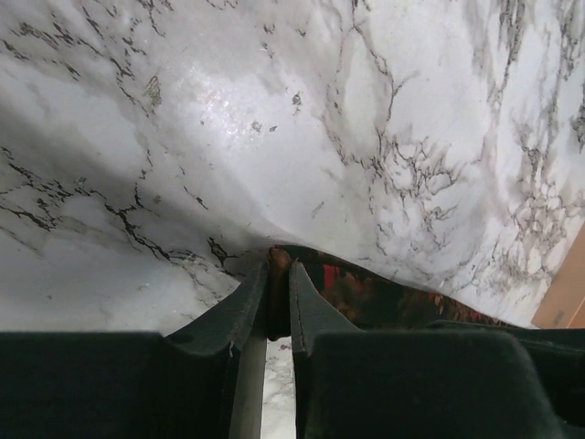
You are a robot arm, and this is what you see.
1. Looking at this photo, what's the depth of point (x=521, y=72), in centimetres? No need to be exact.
23 centimetres
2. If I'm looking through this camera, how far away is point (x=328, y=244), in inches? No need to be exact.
8 inches
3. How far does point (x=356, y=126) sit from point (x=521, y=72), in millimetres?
142 millimetres
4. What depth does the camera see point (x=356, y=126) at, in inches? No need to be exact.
7 inches
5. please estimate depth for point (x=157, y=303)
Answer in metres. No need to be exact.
0.15 metres
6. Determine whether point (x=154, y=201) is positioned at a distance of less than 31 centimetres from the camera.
Yep
